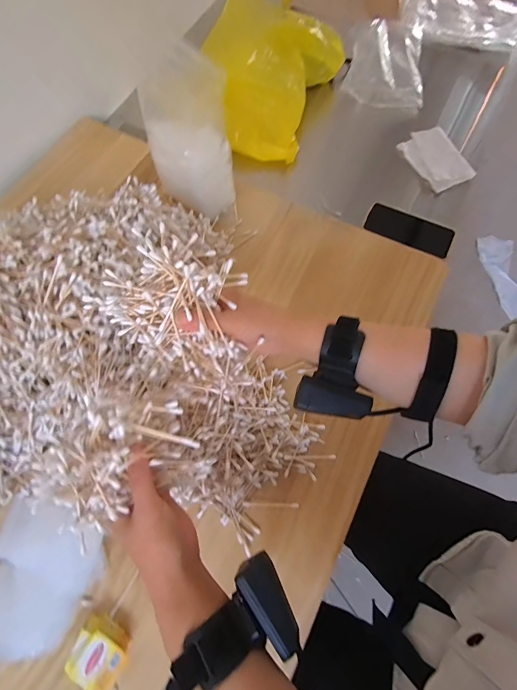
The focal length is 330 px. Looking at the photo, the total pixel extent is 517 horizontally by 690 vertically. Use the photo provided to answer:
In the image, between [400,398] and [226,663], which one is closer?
[226,663]

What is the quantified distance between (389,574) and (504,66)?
1178 mm

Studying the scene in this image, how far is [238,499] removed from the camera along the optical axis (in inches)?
16.46

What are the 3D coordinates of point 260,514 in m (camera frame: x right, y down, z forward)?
(0.003, 0.218, 0.427)

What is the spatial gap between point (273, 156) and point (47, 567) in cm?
78.5

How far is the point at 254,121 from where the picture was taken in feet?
2.302

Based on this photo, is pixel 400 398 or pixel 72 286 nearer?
pixel 400 398

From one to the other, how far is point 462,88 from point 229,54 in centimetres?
68.3

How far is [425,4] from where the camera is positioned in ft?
2.914

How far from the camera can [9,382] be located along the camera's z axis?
1.257ft

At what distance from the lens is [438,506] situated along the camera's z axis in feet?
1.501

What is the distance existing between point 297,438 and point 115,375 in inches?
9.79

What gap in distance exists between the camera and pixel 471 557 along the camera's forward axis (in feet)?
1.206

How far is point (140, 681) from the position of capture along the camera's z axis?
373 millimetres

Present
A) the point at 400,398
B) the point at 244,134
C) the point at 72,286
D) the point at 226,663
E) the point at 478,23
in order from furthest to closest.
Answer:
the point at 478,23, the point at 244,134, the point at 72,286, the point at 400,398, the point at 226,663

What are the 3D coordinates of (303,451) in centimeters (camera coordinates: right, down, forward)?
(6.0, 14.3, 44.6)

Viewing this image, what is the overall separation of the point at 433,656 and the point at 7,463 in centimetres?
52.0

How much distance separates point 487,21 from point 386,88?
0.434 metres

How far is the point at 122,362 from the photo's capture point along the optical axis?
0.414m

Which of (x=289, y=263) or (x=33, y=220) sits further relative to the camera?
(x=289, y=263)

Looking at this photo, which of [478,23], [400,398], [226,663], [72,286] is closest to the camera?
[226,663]

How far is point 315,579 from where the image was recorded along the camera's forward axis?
0.398 meters

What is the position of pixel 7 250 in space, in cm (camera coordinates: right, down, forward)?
(-30.4, -11.4, 40.2)
